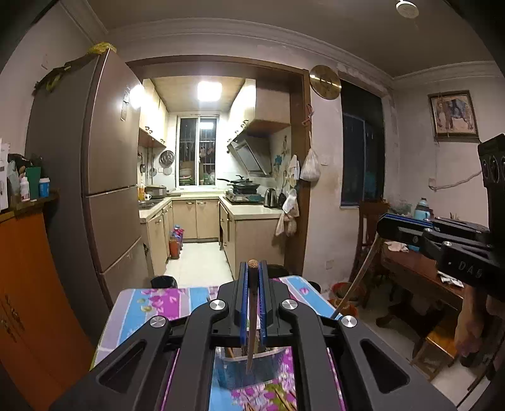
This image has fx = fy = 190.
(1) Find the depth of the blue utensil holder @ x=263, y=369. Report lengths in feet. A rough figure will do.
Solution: 1 ft
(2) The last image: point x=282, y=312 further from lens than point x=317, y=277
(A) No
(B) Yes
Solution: (A)
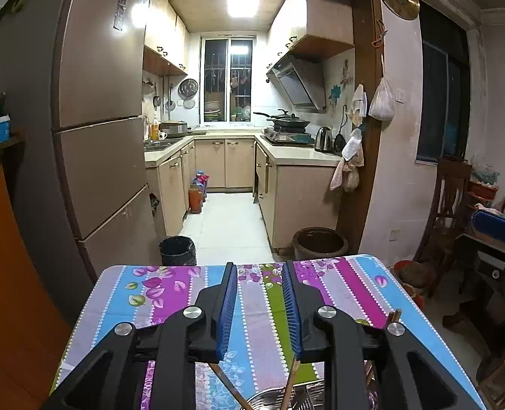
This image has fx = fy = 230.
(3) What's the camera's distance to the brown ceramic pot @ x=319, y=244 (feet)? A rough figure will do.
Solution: 5 ft
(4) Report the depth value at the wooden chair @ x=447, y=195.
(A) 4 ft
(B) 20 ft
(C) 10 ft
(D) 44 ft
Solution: (A)
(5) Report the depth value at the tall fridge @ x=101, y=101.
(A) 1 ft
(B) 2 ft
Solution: (B)
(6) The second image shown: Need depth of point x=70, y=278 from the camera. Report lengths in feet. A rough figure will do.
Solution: 2 ft
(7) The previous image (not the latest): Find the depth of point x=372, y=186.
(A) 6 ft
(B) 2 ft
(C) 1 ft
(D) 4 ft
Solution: (A)
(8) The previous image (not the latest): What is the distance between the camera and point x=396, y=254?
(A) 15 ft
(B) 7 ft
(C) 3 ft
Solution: (C)
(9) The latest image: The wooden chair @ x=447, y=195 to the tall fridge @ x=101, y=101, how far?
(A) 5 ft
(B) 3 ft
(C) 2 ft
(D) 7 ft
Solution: (D)
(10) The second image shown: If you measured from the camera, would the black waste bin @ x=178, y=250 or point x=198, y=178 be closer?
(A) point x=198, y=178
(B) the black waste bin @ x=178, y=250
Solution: (B)
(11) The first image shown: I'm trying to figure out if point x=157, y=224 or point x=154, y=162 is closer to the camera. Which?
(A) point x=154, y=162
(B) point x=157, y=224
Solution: (B)
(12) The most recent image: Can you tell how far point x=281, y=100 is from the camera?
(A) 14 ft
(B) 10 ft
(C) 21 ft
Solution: (B)
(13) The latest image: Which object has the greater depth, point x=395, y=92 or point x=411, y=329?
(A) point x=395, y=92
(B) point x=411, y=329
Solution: (A)
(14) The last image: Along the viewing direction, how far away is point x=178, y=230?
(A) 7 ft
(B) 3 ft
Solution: (A)
